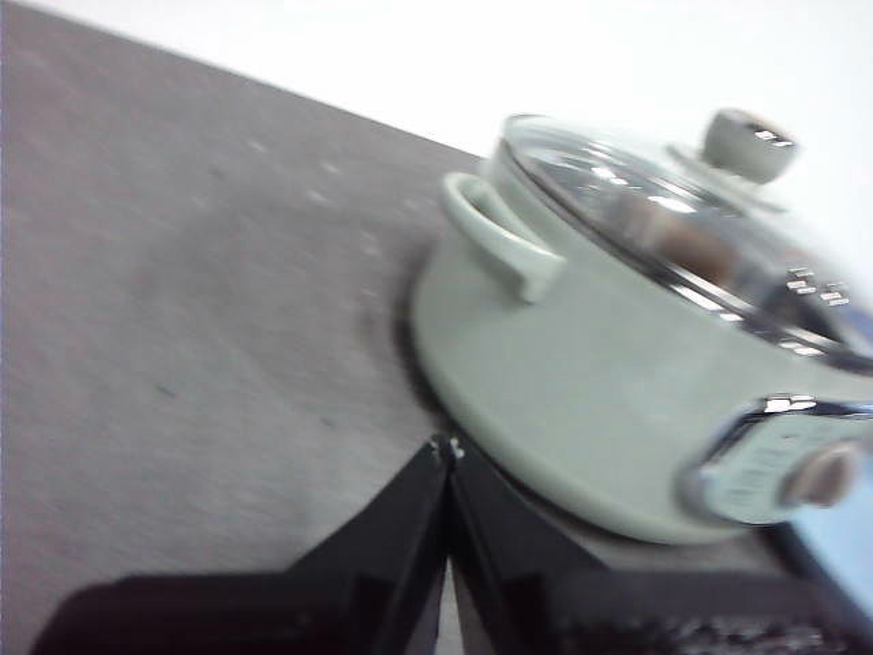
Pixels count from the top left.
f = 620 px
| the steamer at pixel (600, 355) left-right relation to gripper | Right |
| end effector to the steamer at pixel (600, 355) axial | 12.3 cm |
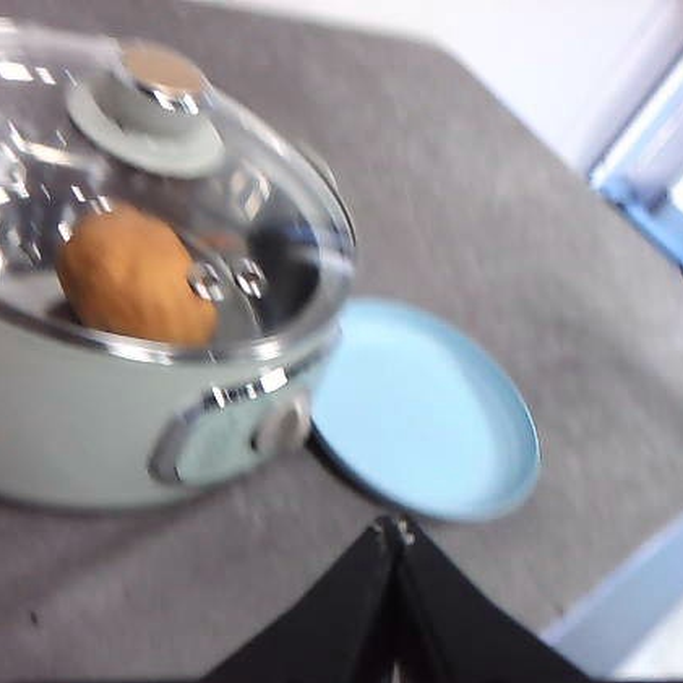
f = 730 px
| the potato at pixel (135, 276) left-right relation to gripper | Left |
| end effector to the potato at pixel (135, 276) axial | 24.6 cm |
